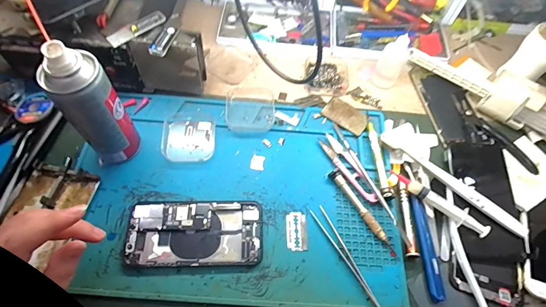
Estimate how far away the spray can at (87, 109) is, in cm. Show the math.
Edge pixels: (44, 42), (135, 154)
Real size across the line of sight ~ 14.5 cm
Size in the image = sqrt((135 - 44)**2 + (154 - 42)**2) = 144 px
Focal length ~ 320 px
Distance from the camera = focal length * real size / size in the image = 320 * 14.5 / 144 = 32.2 cm
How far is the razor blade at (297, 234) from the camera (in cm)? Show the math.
Edge pixels: (295, 211), (297, 251)
Real size across the line of sight ~ 4.4 cm
Size in the image = sqrt((297 - 295)**2 + (251 - 211)**2) = 40 px
Distance from the camera = focal length * real size / size in the image = 320 * 4.4 / 40 = 35.2 cm
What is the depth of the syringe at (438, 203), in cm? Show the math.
Edge pixels: (397, 176), (488, 233)
Real size across the line of sight ~ 12.2 cm
Size in the image = sqrt((488 - 397)**2 + (233 - 176)**2) = 107 px
Distance from the camera = focal length * real size / size in the image = 320 * 12.2 / 107 = 36.5 cm
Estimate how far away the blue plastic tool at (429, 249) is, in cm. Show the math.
Edge pixels: (414, 196), (439, 302)
Real size across the line of sight ~ 11.9 cm
Size in the image = sqrt((439 - 414)**2 + (302 - 196)**2) = 109 px
Distance from the camera = focal length * real size / size in the image = 320 * 11.9 / 109 = 34.9 cm
